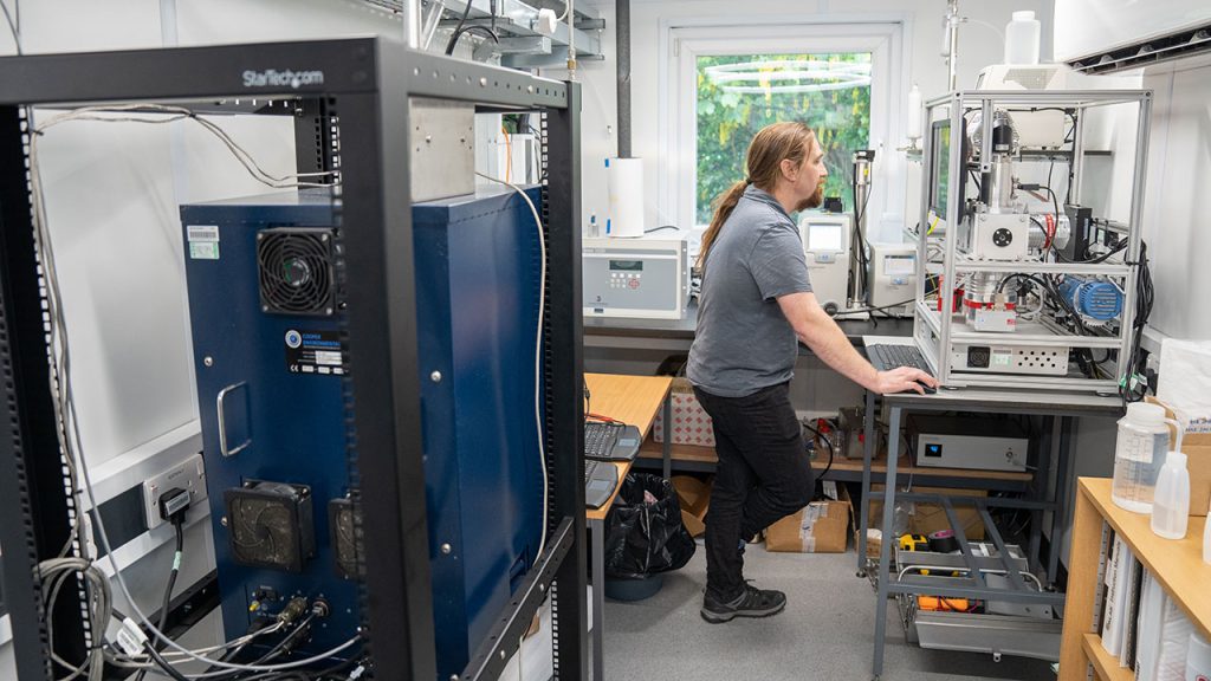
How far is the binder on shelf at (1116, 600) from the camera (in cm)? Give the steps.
Edges: (1123, 541), (1112, 655)
Actual size ~ 23.0 cm
Size in pixels = sqrt((1123 - 1112)**2 + (655 - 541)**2) = 115 px
Focal length ~ 890 px
Depth = focal length * actual size / size in pixels = 890 * 23.0 / 115 = 178.0 cm
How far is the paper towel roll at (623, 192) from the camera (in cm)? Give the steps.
Edges: (625, 158), (626, 237)
Actual size ~ 29.9 cm
Size in pixels = sqrt((626 - 625)**2 + (237 - 158)**2) = 79 px
Depth = focal length * actual size / size in pixels = 890 * 29.9 / 79 = 336.8 cm
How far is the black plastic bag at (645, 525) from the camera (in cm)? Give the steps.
Edges: (650, 473), (650, 575)
Actual size ~ 32.7 cm
Size in pixels = 575 - 473 = 102 px
Depth = focal length * actual size / size in pixels = 890 * 32.7 / 102 = 285.3 cm
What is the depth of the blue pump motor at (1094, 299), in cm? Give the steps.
Edges: (1060, 293), (1123, 293)
Actual size ~ 16.2 cm
Size in pixels = 1123 - 1060 = 63 px
Depth = focal length * actual size / size in pixels = 890 * 16.2 / 63 = 228.9 cm
